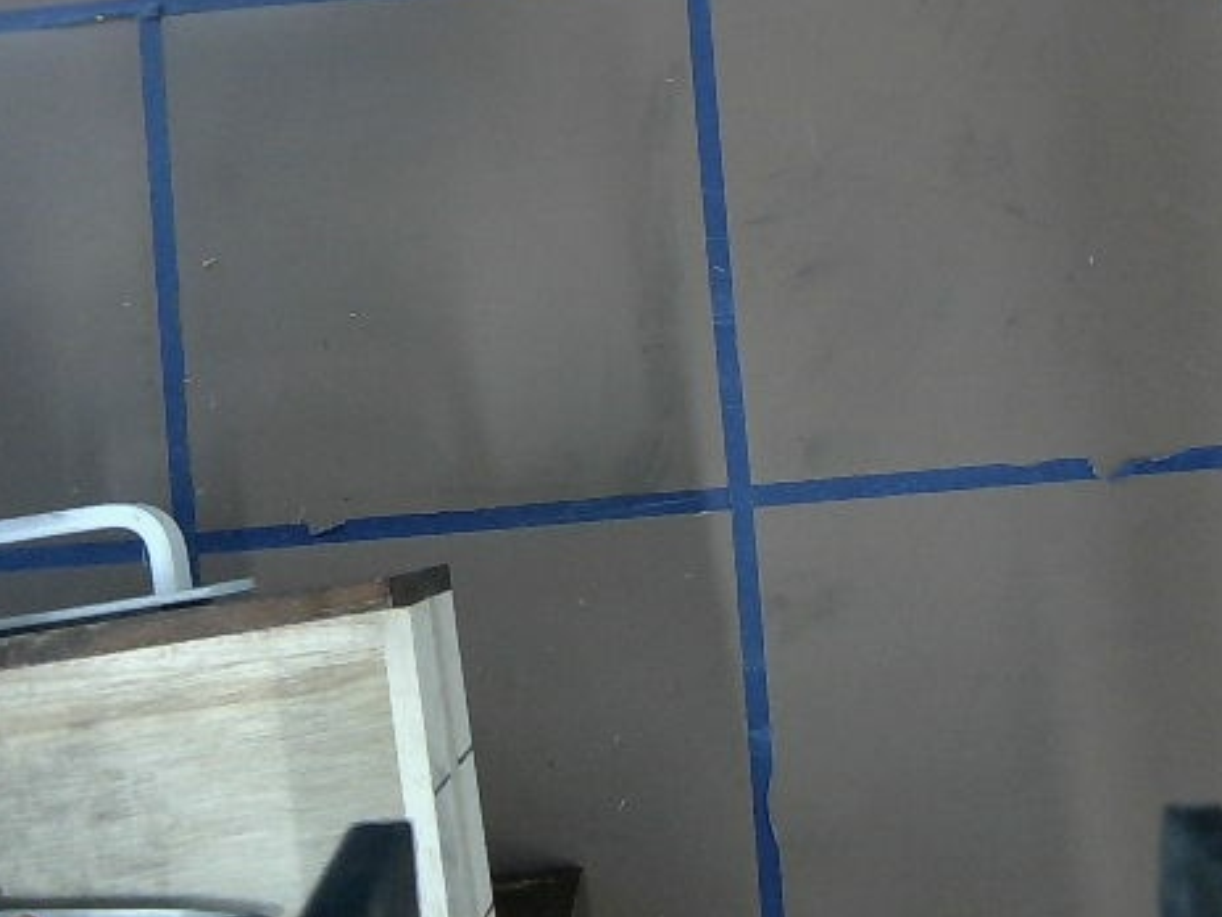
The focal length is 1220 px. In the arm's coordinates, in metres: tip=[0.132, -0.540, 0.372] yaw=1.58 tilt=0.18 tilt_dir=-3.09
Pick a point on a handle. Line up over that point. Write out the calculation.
Handle: at (132, 517)
Spot straight below the gripper: (735, 591)
Error right in the picture ≈ -0.190 m
Error up in the picture ≈ 0.041 m
Picture right, in the arm's axes = (cos(yaw), sin(yaw)) = (cos(1.58), sin(1.58)) = (-0.009, 1.000)
Picture up, in the arm's axes = (-sin(yaw), cos(yaw)) = (-1.000, -0.009)
Move = error right * picture right + error up * picture up = -0.190 * (-0.009, 1.000) + 0.041 * (-1.000, -0.009) = (-0.039, -0.190) m
Goal = tip + move = (0.132, -0.540) + (-0.039, -0.190) = (0.093, -0.730) m
Distance to move = sqrt((-0.039)^2 + (-0.190)^2) = 0.194 m
Lined up before moving (within 0.02 m)? 0.194 >= 0.02, so no
